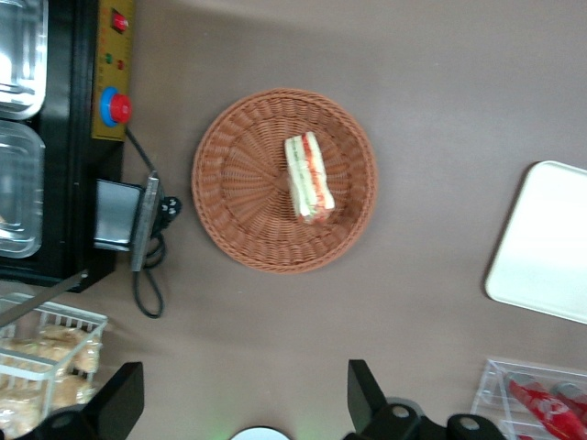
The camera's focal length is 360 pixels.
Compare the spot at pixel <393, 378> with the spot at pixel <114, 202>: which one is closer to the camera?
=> The spot at pixel <114, 202>.
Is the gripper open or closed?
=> Open
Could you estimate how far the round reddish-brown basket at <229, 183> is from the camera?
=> 59.9 cm.
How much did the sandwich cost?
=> Can't tell from the photo
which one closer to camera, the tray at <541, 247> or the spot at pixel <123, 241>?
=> The spot at pixel <123, 241>.
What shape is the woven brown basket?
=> Round
